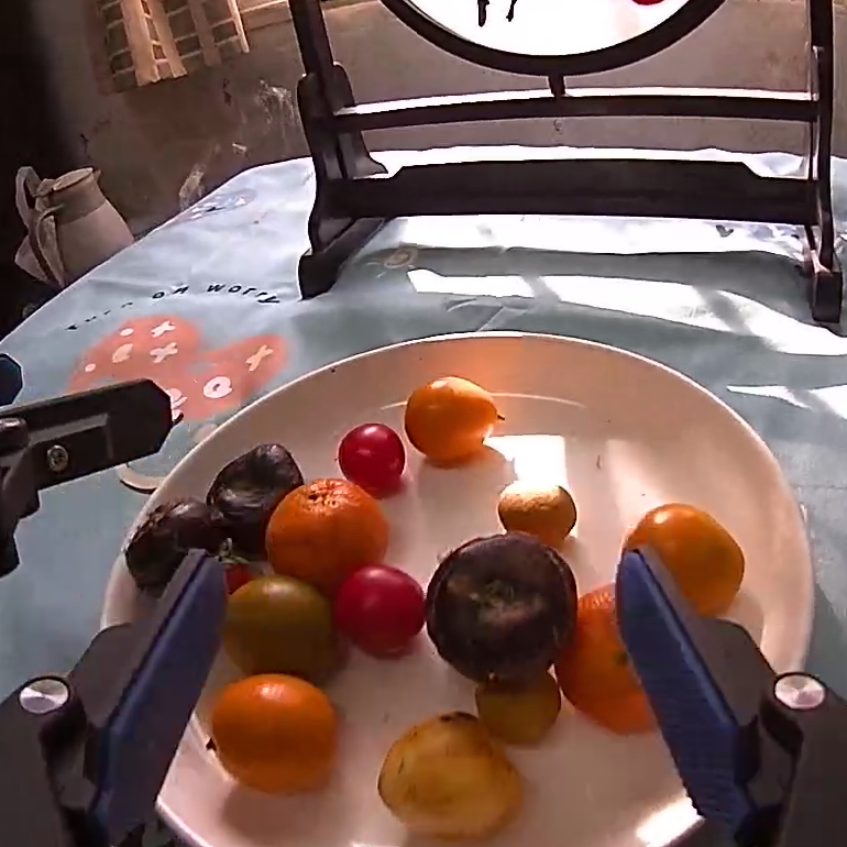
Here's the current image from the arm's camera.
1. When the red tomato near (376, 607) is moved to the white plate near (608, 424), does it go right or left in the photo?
right
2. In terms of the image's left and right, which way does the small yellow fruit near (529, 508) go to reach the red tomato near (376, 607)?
left
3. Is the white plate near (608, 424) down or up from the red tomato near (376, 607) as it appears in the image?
up
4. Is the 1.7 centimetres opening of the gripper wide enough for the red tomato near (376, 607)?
nope
